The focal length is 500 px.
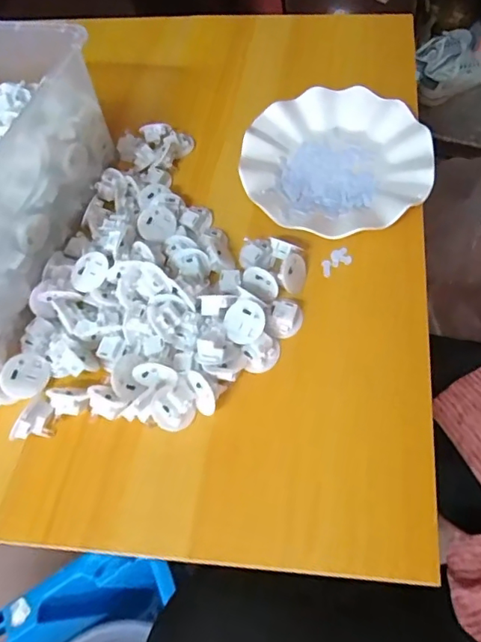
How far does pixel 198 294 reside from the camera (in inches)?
16.46

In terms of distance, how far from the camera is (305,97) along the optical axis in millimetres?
494

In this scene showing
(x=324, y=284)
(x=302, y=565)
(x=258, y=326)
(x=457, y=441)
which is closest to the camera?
(x=302, y=565)

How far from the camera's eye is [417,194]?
16.55 inches

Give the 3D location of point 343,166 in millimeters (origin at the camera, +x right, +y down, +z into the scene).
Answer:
(103, -157, 468)

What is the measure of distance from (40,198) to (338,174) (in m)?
0.265

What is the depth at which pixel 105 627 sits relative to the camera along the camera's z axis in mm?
750

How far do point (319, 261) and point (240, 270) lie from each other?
71 mm

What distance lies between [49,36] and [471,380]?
508mm

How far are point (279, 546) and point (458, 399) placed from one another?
229 millimetres

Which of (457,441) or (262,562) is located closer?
(262,562)

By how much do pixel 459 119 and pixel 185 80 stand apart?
0.768 metres

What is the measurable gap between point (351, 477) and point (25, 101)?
0.421 metres

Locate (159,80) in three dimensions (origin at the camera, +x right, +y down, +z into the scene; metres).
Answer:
(-0.099, -0.300, 0.585)

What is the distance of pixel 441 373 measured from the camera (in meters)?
0.540

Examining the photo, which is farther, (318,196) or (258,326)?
(318,196)

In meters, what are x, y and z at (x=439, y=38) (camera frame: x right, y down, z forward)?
(0.504, -0.720, 1.082)

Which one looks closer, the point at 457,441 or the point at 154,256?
the point at 154,256

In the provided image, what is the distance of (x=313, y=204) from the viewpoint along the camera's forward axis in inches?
17.85

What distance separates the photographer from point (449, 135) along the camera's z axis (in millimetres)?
1043

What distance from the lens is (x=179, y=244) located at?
0.442 m

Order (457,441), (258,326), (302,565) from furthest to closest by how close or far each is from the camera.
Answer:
(457,441) → (258,326) → (302,565)

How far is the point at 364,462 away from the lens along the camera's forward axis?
1.339ft
